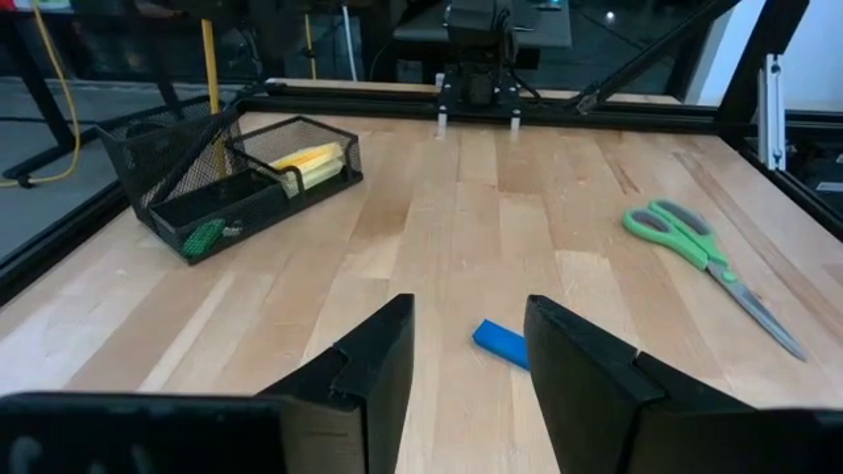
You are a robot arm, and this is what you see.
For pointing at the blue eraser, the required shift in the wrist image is down.
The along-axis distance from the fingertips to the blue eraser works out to 16 centimetres.
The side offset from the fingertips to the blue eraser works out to 4 centimetres right.
